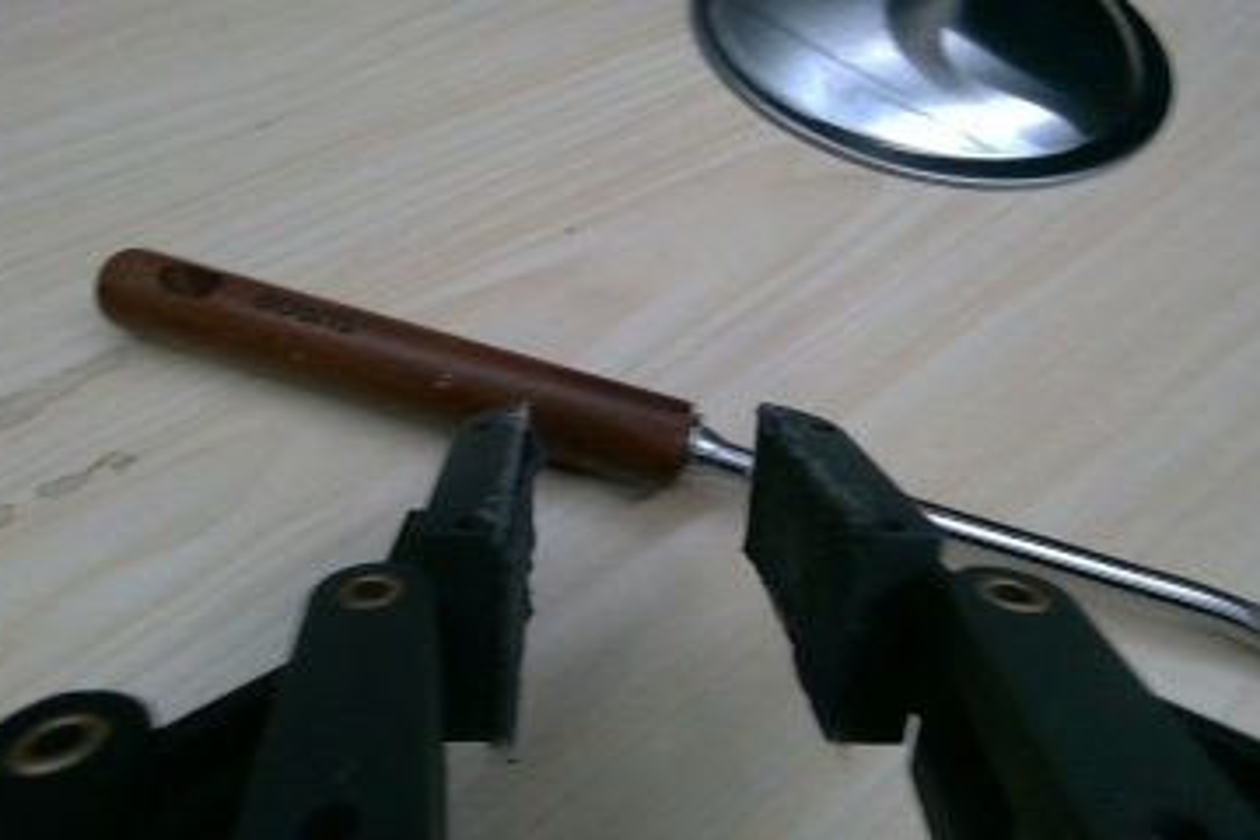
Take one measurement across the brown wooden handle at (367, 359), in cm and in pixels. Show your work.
True size ≈ 12.3 cm
Edge pixels: (100, 284), (683, 448)
Size in pixels = sqrt((683 - 100)^2 + (448 - 284)^2) = 606 px
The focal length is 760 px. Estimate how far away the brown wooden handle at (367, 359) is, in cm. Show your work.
Depth = focal length * true size / size in pixels = 760 * 12.3 / 606 = 15.4 cm
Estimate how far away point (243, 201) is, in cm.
19.0
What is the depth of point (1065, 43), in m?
0.23
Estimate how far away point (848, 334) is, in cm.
17.6
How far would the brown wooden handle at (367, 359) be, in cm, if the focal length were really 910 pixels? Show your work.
Depth = focal length * true size / size in pixels = 910 * 12.3 / 606 = 18.5 cm
